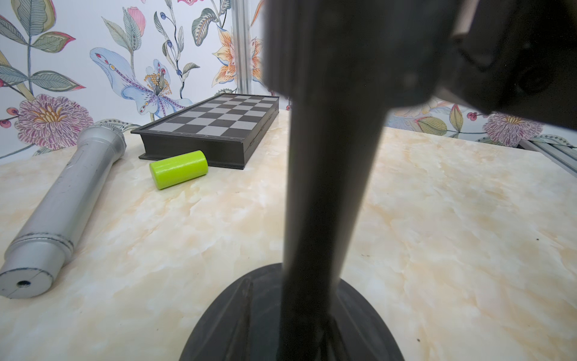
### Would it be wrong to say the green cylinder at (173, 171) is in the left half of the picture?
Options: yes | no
no

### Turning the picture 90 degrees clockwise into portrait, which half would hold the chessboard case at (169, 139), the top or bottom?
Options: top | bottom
top

